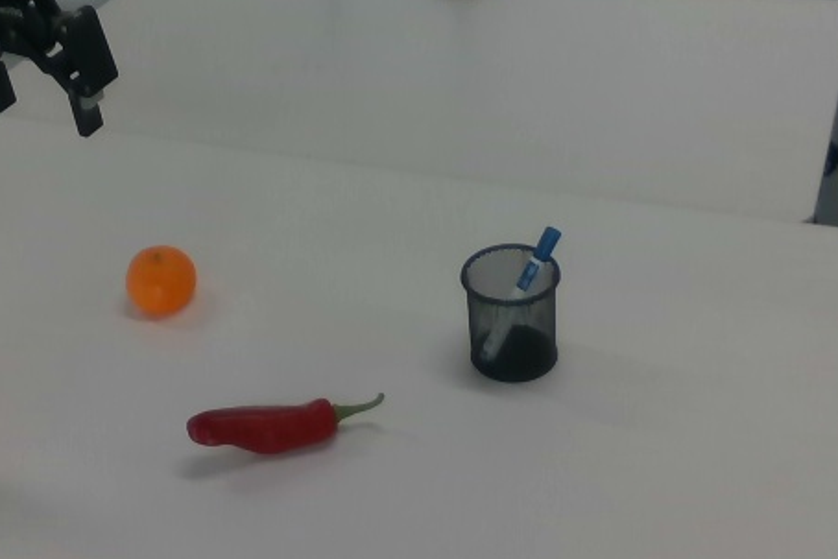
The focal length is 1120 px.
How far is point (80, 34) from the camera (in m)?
0.79
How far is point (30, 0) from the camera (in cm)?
78.9
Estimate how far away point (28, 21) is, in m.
0.81
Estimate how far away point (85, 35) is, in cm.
79.6
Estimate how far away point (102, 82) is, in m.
0.82
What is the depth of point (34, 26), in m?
0.81
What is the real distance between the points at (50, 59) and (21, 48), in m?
0.02
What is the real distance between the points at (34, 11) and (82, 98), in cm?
7.3
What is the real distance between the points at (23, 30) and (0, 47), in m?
0.04
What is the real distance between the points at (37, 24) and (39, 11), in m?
0.01
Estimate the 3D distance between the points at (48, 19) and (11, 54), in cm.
5.6
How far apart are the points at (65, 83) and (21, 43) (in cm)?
4.2
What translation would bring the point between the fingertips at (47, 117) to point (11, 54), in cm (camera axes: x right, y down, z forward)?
-1.6, -4.3, -4.3
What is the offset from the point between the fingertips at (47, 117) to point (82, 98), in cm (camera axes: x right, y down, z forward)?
3.8, -0.9, -5.0
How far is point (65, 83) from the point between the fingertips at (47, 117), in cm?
6.8
